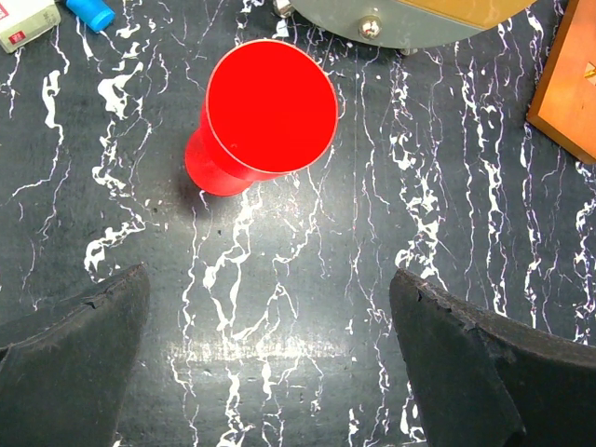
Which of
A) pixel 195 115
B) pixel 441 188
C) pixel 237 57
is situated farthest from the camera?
pixel 441 188

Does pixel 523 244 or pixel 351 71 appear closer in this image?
pixel 351 71

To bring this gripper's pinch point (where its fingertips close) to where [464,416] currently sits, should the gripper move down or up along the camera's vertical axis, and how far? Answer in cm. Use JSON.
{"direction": "down", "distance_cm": 2.5}

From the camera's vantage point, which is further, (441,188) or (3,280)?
(441,188)

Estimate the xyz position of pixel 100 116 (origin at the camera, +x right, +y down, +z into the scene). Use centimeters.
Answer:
(-18.2, -9.8, 36.0)

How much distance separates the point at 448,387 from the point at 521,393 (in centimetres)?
3.1

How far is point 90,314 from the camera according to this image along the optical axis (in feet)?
0.32

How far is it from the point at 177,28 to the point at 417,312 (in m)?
0.38

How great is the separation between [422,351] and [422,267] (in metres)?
0.37

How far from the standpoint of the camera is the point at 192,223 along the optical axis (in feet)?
1.26

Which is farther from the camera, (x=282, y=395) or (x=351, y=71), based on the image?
(x=351, y=71)

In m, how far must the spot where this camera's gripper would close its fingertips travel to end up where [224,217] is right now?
0.26

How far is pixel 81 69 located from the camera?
1.171 ft

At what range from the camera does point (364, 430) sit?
0.43 m

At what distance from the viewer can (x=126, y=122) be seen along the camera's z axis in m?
0.37

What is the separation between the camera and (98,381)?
10.2 cm

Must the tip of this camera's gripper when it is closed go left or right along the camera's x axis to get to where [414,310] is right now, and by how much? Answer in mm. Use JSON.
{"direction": "right", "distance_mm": 46}

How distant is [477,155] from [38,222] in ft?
1.60

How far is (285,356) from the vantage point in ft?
1.34

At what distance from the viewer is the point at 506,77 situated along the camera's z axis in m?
0.54

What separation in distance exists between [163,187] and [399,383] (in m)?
0.33

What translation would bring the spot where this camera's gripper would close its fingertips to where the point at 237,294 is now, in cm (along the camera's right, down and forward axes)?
(-4.9, 5.1, 24.6)

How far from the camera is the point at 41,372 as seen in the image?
77 mm

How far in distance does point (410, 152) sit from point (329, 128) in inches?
9.46

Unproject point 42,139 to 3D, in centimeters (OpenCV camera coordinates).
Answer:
(-22.7, -7.5, 34.2)

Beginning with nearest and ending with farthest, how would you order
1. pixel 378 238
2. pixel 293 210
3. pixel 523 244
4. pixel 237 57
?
pixel 237 57 → pixel 293 210 → pixel 378 238 → pixel 523 244

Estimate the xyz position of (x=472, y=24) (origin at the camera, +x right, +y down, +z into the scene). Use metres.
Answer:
(0.166, -0.189, 0.392)
